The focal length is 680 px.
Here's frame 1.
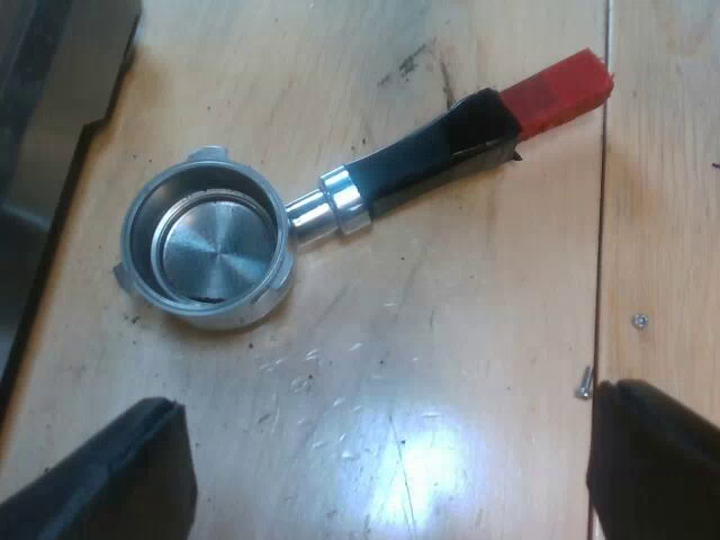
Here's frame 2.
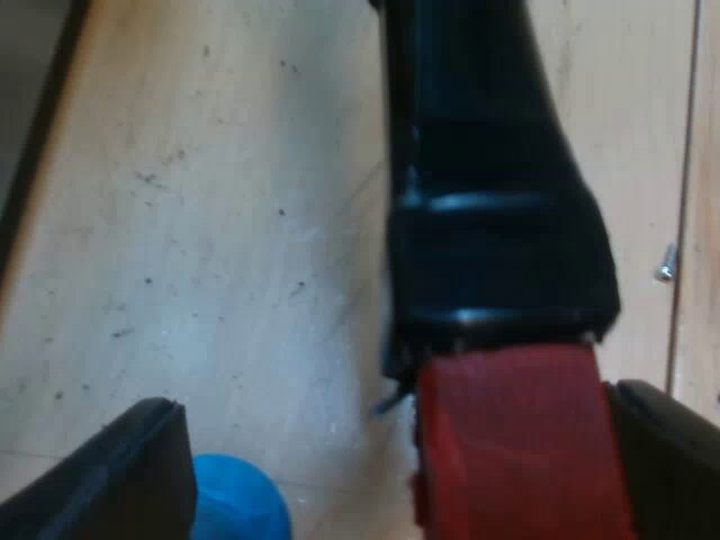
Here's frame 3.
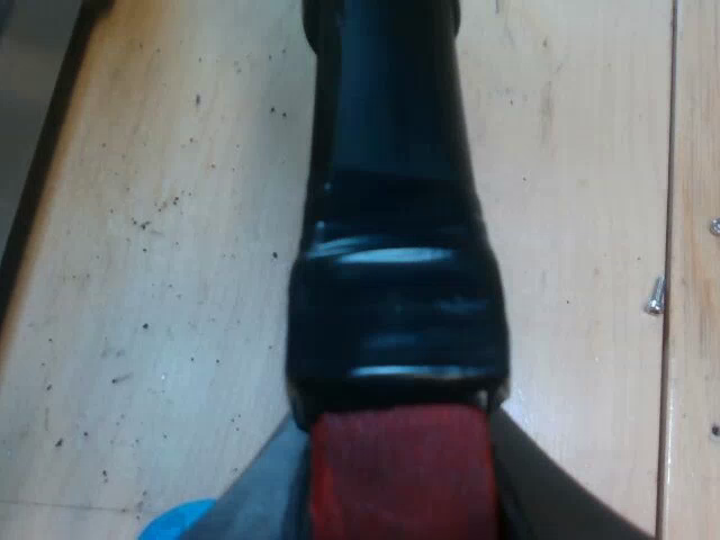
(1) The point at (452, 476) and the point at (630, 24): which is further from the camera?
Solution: The point at (630, 24)
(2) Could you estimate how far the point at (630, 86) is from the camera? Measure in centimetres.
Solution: About 25.7 cm
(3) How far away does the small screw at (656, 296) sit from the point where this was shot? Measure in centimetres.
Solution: About 23.2 cm
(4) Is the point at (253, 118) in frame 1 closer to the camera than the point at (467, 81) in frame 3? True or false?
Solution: False
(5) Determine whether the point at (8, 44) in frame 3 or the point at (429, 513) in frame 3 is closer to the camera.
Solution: The point at (429, 513) in frame 3
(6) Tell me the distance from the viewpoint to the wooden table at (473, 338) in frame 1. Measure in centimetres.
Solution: About 27.1 cm
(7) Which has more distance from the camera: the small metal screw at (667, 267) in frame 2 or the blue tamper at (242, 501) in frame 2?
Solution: The small metal screw
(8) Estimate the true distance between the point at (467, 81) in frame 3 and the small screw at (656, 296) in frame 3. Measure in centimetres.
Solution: About 10.4 cm
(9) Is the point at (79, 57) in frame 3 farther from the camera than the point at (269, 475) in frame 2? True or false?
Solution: True
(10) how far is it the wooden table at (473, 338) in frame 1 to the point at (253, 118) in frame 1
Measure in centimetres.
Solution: About 13.8 cm
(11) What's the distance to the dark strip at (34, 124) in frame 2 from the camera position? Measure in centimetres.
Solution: About 22.7 cm
